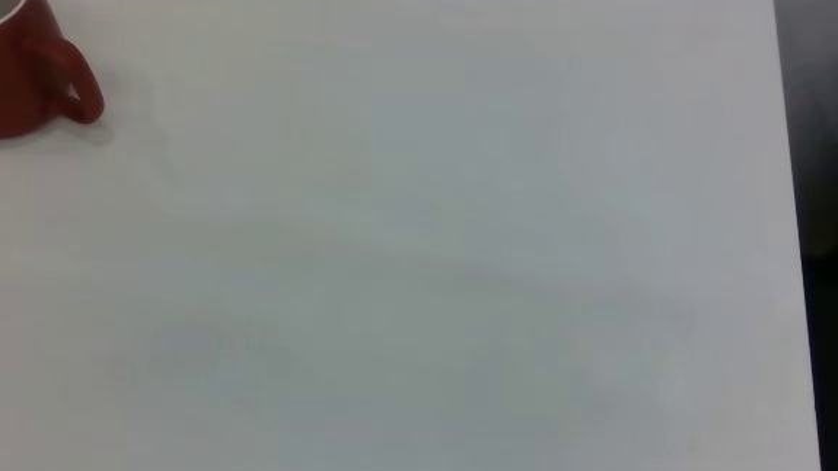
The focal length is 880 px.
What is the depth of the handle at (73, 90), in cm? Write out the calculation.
True size ≈ 5.9 cm
Endpoints: (48, 38), (89, 122)
Size in pixels = √((89 − 48)² + (122 − 38)²) = 93 px
Distance from the camera = focal length × true size ÷ size in pixels = 880 × 5.9 ÷ 93 = 55.8 cm
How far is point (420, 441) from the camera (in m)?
0.499
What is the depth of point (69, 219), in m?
0.558
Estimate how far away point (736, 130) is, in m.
0.618
